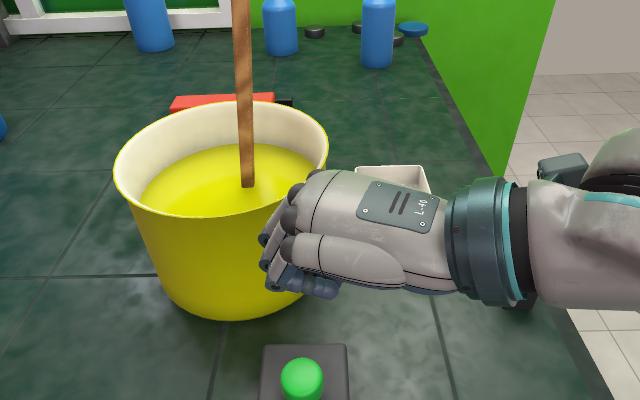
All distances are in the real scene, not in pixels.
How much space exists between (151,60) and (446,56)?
3.384 ft

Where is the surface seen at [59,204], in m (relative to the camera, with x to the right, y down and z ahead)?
(-0.473, 0.008, 0.775)

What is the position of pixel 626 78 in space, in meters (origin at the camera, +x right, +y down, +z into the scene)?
(2.145, -0.850, 2.986)

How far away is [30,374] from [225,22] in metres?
1.220

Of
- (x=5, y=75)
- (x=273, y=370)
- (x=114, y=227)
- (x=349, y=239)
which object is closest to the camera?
(x=349, y=239)

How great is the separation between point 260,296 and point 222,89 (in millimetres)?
745

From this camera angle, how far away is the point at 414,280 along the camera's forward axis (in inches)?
8.45

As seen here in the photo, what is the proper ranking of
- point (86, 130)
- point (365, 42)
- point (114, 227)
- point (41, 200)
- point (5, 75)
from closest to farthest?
point (114, 227)
point (41, 200)
point (86, 130)
point (365, 42)
point (5, 75)

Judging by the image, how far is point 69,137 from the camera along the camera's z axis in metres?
0.963

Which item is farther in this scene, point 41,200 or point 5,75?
point 5,75

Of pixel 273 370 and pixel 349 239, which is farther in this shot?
pixel 273 370

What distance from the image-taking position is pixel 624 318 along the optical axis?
58.82 inches

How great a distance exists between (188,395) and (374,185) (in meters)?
0.387

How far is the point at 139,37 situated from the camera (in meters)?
1.330

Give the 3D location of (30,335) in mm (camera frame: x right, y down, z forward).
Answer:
(-381, 179, 562)

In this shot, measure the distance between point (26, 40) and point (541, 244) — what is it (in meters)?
1.830

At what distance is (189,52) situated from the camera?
1.356 metres

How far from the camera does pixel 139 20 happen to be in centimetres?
129.4

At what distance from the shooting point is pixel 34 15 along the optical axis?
1427mm

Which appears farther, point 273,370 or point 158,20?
point 158,20

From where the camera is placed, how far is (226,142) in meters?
0.686

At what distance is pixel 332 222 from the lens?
9.05 inches

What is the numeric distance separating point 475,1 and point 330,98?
772 millimetres
